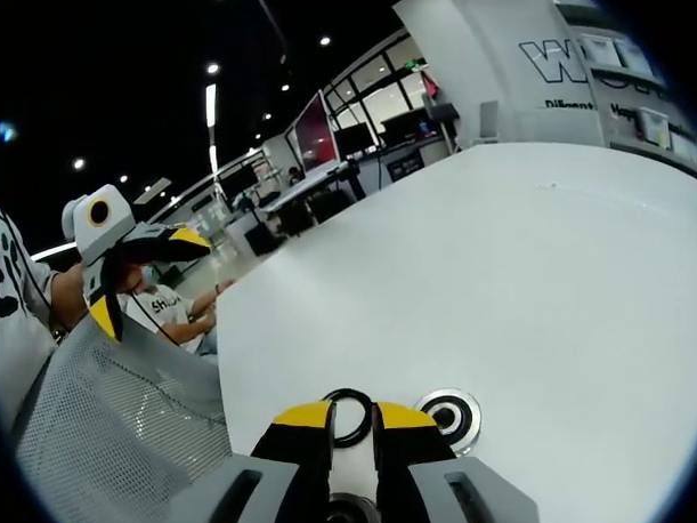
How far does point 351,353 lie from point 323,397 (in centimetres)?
4.7

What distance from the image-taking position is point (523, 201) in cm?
29.7

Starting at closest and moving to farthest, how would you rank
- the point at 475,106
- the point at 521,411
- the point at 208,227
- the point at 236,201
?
the point at 521,411, the point at 475,106, the point at 236,201, the point at 208,227

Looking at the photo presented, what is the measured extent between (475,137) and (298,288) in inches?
88.35

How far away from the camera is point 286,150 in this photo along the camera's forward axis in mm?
4668

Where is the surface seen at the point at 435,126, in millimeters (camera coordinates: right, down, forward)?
(879, -1421, 2103)

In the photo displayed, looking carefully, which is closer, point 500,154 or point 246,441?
point 246,441

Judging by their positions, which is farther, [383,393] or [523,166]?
[523,166]

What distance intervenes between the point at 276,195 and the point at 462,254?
729mm

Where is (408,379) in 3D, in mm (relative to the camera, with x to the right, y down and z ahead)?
(43, 84, 154)

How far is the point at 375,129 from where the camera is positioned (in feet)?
12.091

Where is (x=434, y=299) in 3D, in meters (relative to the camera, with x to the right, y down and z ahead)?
(0.080, 0.035, 0.213)

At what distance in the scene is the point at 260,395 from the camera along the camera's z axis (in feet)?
0.630

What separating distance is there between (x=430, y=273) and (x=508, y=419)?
0.565 feet

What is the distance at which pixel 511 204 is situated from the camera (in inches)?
11.83

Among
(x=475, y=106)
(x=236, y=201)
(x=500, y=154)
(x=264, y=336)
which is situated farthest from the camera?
(x=236, y=201)

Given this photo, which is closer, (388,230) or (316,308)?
(316,308)

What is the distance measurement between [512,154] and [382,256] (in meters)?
0.585

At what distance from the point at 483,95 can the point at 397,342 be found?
2.269 m

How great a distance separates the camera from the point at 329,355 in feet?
0.679

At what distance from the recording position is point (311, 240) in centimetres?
51.3

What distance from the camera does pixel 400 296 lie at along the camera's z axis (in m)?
0.237

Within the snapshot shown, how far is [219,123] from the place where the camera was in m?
3.056
